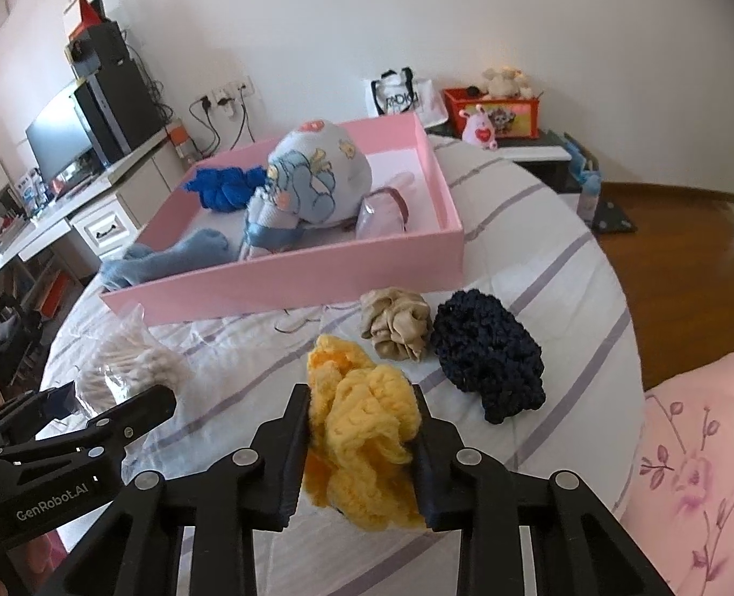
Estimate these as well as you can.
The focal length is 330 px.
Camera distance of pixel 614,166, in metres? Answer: 1.205
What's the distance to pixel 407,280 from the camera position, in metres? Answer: 0.187
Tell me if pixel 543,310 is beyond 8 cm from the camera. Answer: yes
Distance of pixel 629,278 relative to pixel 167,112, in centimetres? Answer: 191.5
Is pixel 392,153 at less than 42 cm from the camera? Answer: yes
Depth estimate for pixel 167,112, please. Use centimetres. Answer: 101.4
